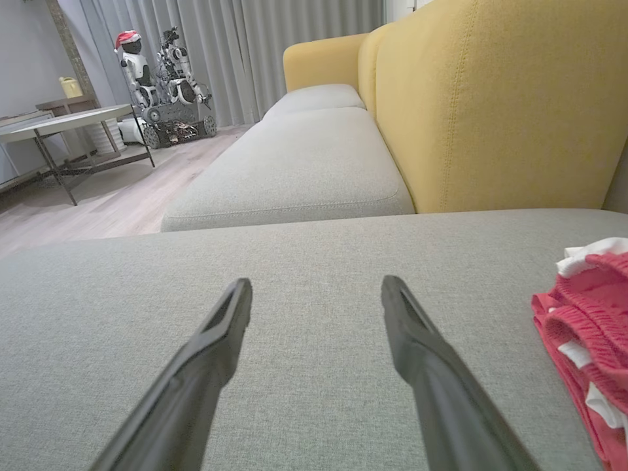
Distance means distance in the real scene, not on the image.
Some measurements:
> Pixel (379, 371) from pixel (90, 261), distance? Use a full sentence.
The distance from pixel (379, 371) to pixel (90, 261) is 44.2 centimetres.
> Figure out whether pixel (379, 371) or pixel (317, 286) is nearer the camera. Use a full sentence.
Comparing how far pixel (317, 286) and pixel (379, 371) are from the camera, the nearer is pixel (379, 371).
> From this vantage point, how far off is pixel (122, 178)? Use a full sentence.
The camera sees pixel (122, 178) at a depth of 235.4 centimetres.
